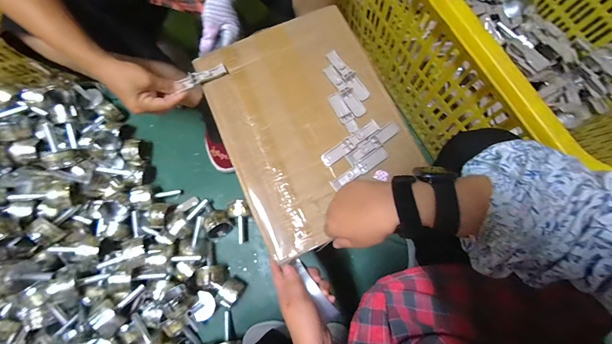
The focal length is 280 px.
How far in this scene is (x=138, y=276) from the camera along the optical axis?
25.17 inches

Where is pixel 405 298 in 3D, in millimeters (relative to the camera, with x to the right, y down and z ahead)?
(154, 195, 439)

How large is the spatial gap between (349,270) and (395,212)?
46.3 centimetres

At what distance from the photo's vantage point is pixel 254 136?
1.503 feet

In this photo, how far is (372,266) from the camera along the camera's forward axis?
694 mm

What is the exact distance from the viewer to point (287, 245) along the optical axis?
420mm

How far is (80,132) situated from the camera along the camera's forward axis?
2.414ft

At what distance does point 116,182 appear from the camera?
2.318ft

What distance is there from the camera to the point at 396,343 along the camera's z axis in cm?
45.6

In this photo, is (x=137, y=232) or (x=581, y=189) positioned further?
(x=137, y=232)

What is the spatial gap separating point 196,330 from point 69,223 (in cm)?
40.7

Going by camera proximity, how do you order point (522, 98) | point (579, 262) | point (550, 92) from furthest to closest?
point (550, 92) → point (522, 98) → point (579, 262)

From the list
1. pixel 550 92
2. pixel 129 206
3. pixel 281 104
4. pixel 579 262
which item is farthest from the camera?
pixel 550 92

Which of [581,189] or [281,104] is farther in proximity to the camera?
[281,104]

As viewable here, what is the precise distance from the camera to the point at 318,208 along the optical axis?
1.396 feet

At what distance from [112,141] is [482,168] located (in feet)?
2.639

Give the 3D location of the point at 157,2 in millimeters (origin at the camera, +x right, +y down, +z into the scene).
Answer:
(-312, -356, 597)

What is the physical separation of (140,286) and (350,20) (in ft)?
2.778

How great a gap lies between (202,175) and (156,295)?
302 mm

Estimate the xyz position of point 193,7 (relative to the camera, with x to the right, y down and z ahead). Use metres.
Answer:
(-0.231, -0.339, 0.585)

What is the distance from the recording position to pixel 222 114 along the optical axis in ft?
1.523

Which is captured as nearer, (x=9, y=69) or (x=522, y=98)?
(x=522, y=98)

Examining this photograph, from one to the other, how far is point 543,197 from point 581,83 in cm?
74.7
